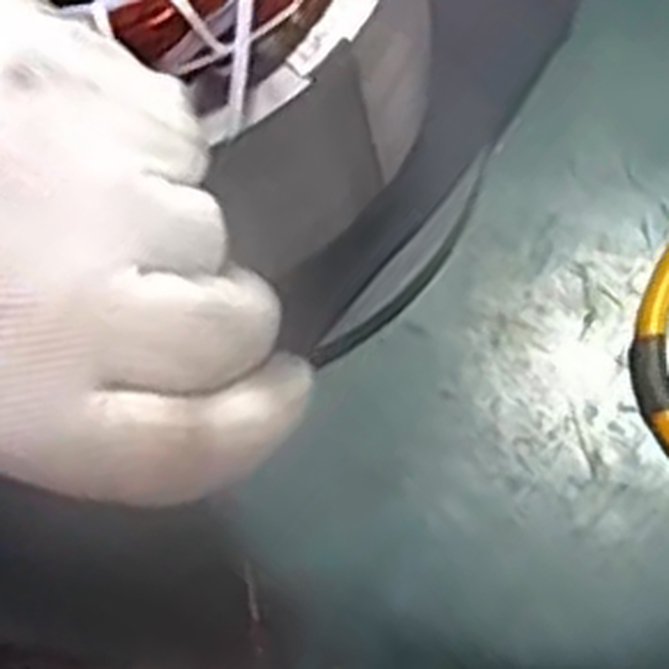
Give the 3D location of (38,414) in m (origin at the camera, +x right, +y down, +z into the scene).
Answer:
(-0.051, 0.013, 0.239)

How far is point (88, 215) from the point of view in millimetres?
240

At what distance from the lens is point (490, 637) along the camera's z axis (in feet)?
1.326

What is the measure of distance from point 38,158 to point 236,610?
0.218 m

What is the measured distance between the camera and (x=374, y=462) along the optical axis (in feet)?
1.391

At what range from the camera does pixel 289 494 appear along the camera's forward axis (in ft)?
1.396

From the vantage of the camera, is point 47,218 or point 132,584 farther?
point 132,584

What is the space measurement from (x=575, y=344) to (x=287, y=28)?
170mm

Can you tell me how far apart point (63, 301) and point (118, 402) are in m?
0.021

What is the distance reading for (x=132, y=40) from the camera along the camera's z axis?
274 mm

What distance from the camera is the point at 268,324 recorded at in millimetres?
268

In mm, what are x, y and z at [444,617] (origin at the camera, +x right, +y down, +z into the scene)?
(34, 85, 408)

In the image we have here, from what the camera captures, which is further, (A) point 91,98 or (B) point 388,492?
(B) point 388,492

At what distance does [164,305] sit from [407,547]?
0.190m

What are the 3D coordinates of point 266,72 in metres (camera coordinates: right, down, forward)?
(-0.016, -0.061, 0.302)

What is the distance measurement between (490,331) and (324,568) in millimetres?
91

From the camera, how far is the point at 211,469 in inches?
10.08

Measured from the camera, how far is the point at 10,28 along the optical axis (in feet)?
0.801

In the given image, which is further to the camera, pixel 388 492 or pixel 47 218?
pixel 388 492

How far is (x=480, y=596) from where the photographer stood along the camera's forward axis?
0.408 m

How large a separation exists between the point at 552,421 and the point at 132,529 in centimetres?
13.5
